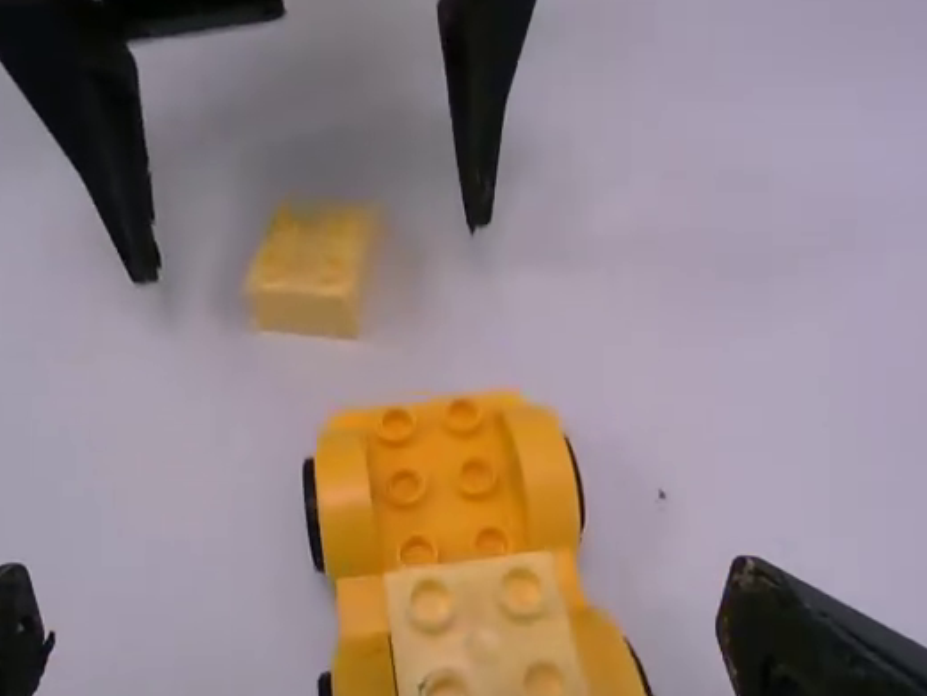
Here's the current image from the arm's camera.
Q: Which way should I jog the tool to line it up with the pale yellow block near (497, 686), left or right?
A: right
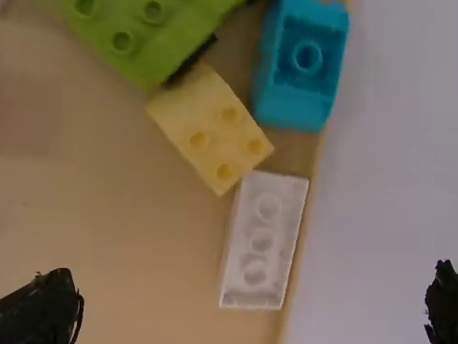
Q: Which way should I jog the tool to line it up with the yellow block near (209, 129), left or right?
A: left
